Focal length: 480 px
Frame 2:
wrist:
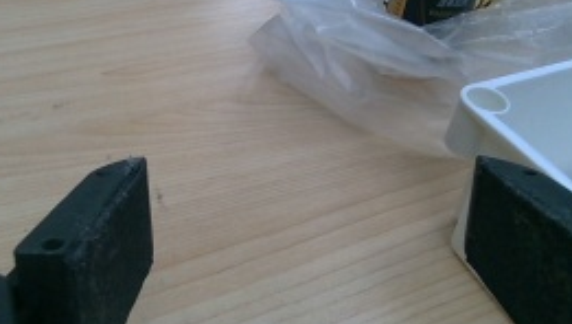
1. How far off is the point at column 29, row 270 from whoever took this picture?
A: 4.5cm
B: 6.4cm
B
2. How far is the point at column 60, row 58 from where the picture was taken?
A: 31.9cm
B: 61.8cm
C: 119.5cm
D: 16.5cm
A
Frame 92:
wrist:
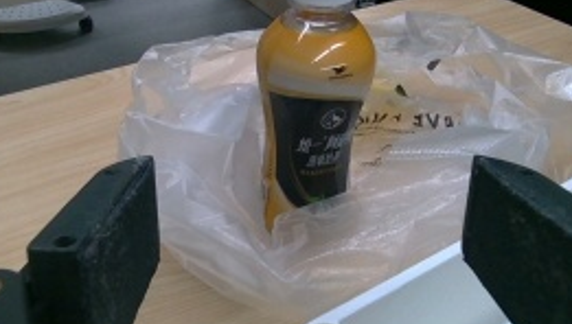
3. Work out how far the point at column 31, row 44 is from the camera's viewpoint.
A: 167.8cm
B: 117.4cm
A
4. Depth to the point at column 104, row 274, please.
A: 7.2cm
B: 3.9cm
A
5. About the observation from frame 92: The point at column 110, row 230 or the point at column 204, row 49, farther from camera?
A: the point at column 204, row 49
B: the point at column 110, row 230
A
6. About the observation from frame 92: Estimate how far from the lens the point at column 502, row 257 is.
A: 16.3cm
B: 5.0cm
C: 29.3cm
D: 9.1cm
D
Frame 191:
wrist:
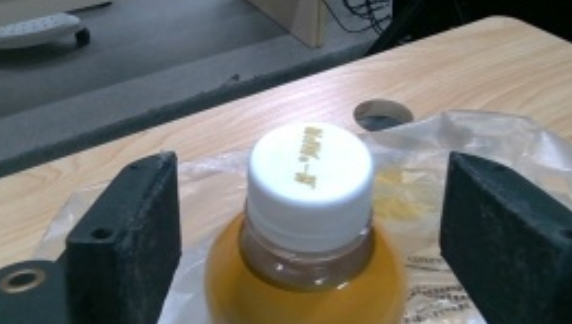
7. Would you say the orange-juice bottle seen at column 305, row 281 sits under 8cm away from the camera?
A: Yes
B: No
B
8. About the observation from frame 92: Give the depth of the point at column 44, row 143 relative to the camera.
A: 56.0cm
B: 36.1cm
B
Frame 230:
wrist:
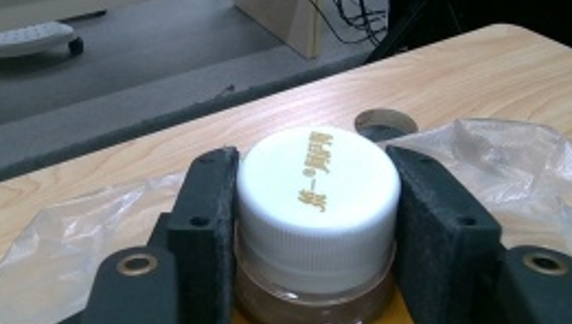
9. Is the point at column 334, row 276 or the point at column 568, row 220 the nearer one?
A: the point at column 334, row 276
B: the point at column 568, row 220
A
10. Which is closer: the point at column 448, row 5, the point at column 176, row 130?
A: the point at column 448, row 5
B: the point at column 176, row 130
B
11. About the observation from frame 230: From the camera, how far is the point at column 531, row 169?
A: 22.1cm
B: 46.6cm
A
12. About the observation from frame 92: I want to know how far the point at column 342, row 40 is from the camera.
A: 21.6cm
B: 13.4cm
A
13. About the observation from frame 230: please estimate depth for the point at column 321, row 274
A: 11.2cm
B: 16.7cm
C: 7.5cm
C
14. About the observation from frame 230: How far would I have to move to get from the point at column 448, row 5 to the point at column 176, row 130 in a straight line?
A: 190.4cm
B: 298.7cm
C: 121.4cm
C
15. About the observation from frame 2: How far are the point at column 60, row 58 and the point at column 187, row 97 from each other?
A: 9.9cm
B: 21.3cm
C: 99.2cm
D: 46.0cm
A
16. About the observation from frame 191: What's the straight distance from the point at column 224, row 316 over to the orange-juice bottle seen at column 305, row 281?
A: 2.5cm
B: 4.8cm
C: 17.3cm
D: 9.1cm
A
